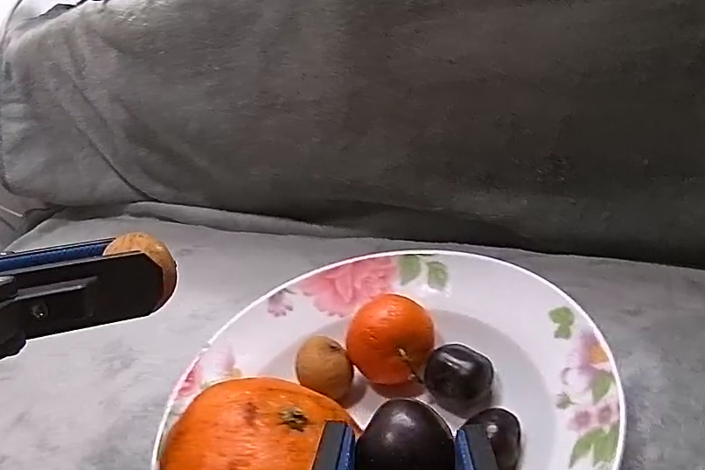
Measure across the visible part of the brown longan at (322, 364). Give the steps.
Actual span ≈ 2.7 cm
Edge pixels: (297, 351), (355, 381)
Span in the image = √((355 - 297)² + (381 - 351)²) = 65 px
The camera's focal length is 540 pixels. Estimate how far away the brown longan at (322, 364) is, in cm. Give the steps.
Depth = focal length × actual span / span in the image = 540 × 2.7 / 65 = 22.4 cm
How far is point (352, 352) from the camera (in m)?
0.22
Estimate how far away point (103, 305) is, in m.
0.13
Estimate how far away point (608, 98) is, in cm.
22.3
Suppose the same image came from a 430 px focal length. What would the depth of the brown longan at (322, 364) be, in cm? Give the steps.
Depth = focal length × actual span / span in the image = 430 × 2.7 / 65 = 17.9 cm
